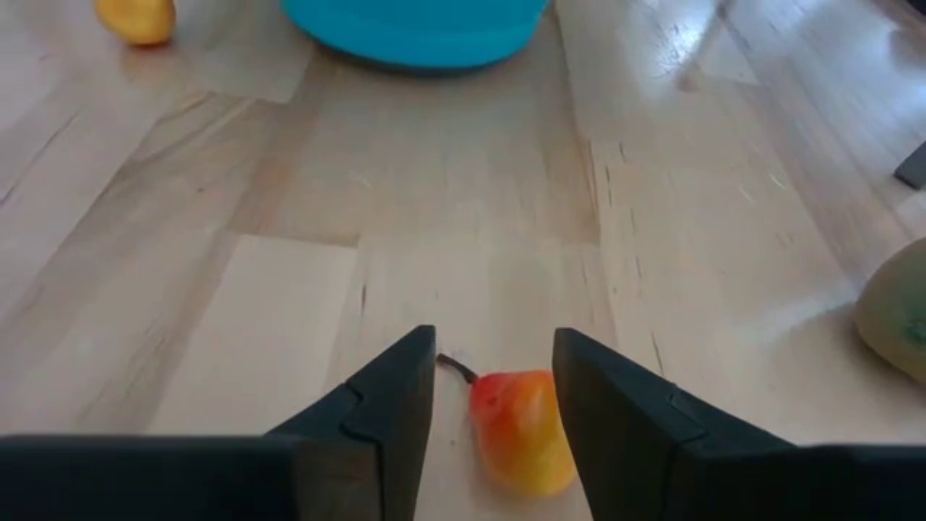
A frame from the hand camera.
| left-right and up-down from the gripper axis to the small red-orange fruit located at 517,426 | Right by 0.003 m / down by 0.020 m |
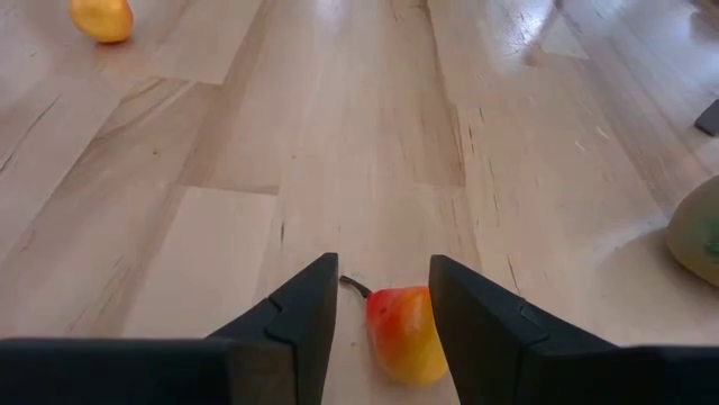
| left-right and up-down from the gripper axis to the small red-orange pear located at 406,331 | Right by 0.005 m / down by 0.020 m |
